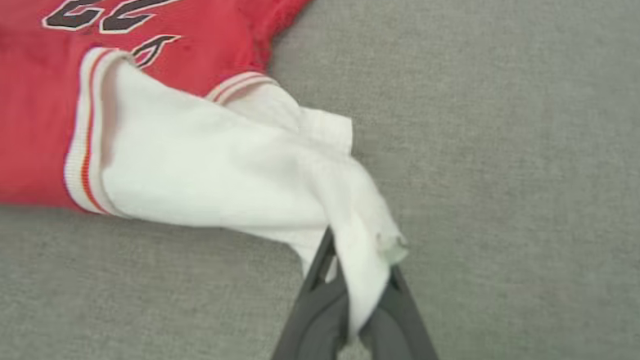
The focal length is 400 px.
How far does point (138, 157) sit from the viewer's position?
0.539 feet

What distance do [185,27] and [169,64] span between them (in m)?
0.039

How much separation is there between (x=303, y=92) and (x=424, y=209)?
0.322 feet

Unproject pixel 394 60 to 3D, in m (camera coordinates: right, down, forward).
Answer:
(0.044, -0.069, 0.235)

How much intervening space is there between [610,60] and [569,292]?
14.8cm

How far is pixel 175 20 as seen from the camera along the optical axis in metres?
0.276

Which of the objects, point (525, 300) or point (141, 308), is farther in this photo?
point (141, 308)

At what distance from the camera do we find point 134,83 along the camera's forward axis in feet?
0.576

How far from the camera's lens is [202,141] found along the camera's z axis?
0.517 ft

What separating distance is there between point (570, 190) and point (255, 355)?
0.517 feet

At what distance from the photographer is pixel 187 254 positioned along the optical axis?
0.603 feet

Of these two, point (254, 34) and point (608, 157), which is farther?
point (254, 34)

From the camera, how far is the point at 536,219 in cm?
17.1

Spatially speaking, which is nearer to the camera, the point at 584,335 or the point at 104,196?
the point at 584,335

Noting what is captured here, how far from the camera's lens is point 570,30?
23.6 cm

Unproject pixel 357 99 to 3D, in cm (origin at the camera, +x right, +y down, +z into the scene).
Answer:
(2.0, -4.4, 22.1)

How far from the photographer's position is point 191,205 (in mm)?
154
